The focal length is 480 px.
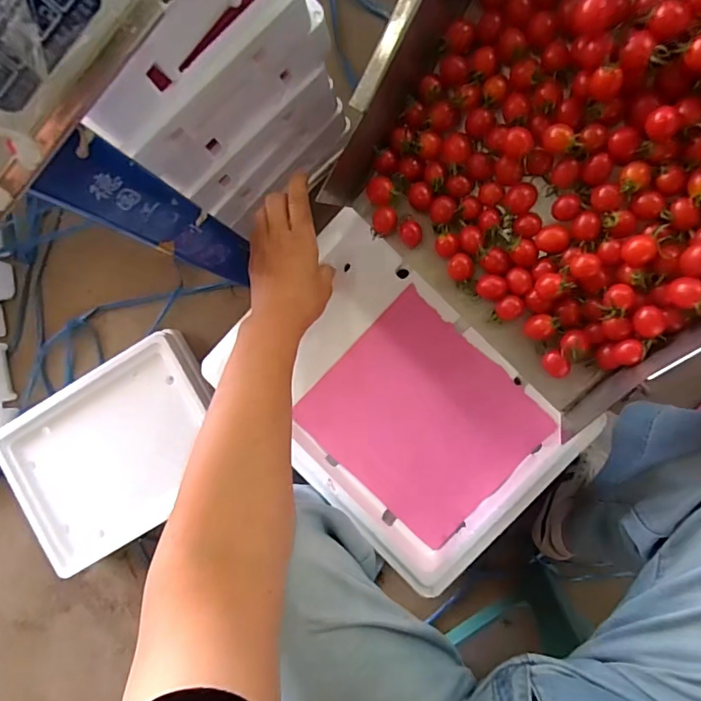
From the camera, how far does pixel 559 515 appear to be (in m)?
0.67

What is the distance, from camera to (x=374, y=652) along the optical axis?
38.5cm

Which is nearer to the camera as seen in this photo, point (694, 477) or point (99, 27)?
point (99, 27)

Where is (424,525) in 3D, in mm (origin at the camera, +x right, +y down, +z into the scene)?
(86, 201, 531)

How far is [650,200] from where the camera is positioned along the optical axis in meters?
0.37

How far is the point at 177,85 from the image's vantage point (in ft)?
1.61

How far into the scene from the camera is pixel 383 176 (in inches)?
17.77

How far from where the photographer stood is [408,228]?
17.60 inches

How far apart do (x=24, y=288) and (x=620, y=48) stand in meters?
0.98

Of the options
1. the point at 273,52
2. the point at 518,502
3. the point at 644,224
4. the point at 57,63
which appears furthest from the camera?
the point at 273,52

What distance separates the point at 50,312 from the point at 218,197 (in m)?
0.46

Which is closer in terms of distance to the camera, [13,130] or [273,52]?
[13,130]

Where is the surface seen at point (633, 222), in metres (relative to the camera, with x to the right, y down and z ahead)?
(0.232, -0.104, 0.379)

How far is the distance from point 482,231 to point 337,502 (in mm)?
302

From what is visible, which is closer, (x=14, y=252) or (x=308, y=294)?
(x=308, y=294)

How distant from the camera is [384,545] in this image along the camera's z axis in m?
0.48

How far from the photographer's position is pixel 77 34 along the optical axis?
23.4 cm

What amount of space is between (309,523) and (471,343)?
0.26m

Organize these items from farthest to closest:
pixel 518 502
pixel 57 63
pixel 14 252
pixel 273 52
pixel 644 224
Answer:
1. pixel 14 252
2. pixel 273 52
3. pixel 518 502
4. pixel 644 224
5. pixel 57 63

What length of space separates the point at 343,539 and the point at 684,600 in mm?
304

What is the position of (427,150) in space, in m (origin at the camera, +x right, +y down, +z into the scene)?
(0.071, -0.179, 0.433)

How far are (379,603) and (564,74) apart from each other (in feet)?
1.55

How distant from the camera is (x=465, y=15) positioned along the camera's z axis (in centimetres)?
41.4
